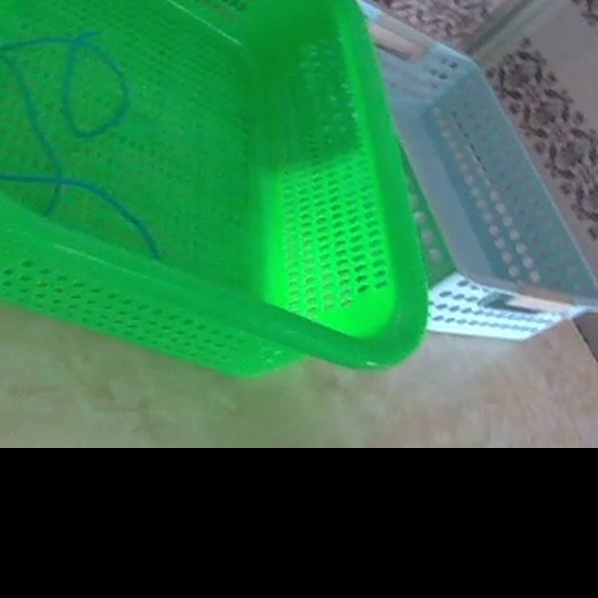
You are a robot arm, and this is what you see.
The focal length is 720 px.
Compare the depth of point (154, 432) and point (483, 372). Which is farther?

Point (483, 372).

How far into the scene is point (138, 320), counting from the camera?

32.1 centimeters.

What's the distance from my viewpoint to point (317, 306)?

41.3 centimeters.

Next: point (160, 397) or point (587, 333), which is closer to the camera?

Point (160, 397).

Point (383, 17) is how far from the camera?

63.5 centimeters.

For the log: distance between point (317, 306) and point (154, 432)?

11.6 centimeters.

